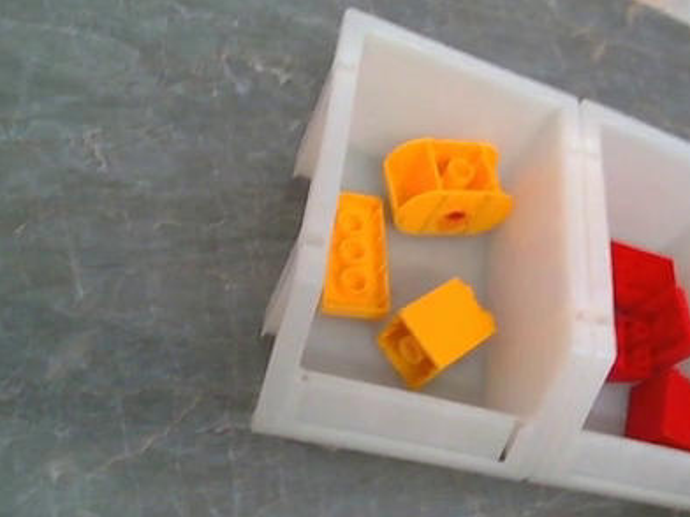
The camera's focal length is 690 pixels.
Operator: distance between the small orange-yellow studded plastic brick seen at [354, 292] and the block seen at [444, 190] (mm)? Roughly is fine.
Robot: 65
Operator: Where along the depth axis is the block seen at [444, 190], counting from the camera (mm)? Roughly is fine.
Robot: 328
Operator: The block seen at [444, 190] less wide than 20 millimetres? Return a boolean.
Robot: False
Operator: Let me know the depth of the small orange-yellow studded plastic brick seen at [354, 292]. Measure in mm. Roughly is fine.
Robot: 318
